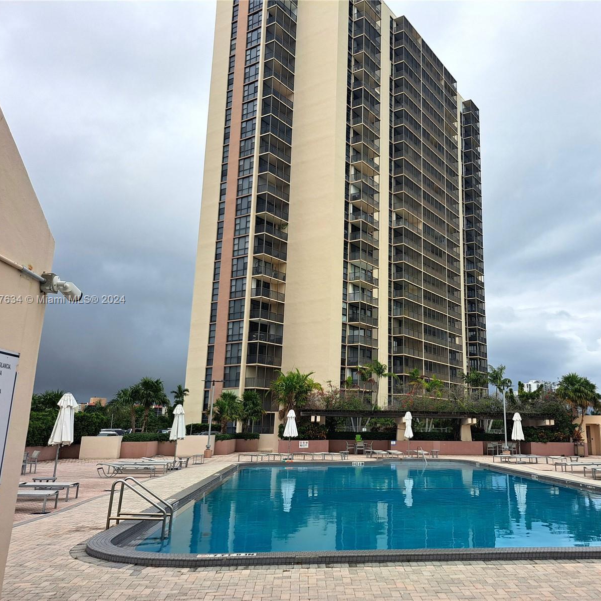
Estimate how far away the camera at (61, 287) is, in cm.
308.0
